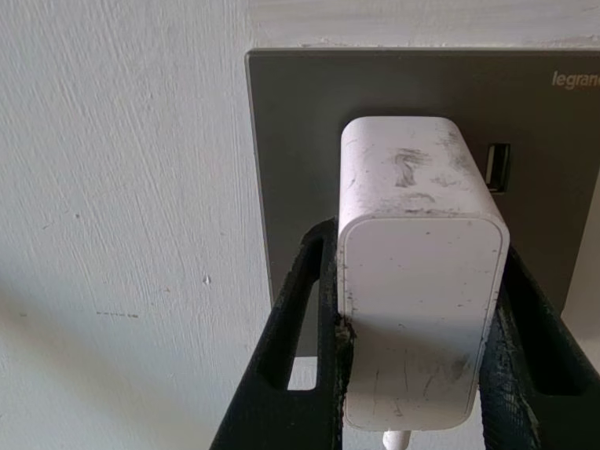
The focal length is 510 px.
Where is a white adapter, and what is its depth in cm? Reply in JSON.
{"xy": [424, 235], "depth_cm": 9.0}
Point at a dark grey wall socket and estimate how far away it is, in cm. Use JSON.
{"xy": [525, 99], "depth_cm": 11.9}
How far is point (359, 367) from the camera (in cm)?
10.7
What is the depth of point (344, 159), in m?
0.11
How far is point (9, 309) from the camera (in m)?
0.16
